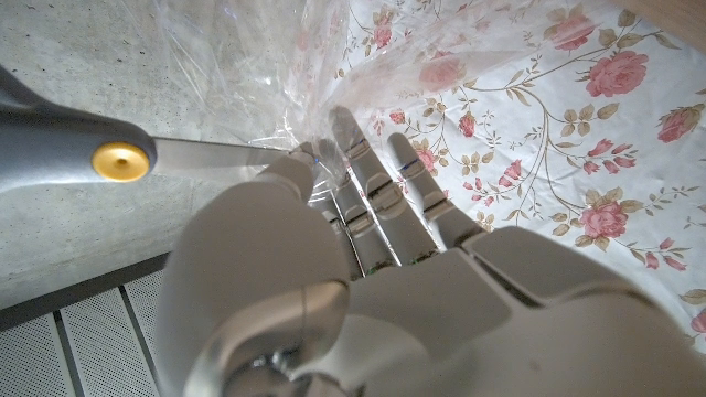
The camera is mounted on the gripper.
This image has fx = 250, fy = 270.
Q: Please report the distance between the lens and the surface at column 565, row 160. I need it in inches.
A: 17.1 in
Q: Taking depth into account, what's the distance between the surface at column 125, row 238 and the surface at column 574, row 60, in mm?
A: 1597 mm
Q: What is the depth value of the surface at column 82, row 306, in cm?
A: 108.7 cm
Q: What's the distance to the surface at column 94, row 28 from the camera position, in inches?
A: 23.6 in
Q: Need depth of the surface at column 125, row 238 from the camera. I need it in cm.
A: 111.6 cm
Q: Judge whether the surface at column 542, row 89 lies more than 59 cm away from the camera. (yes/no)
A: no
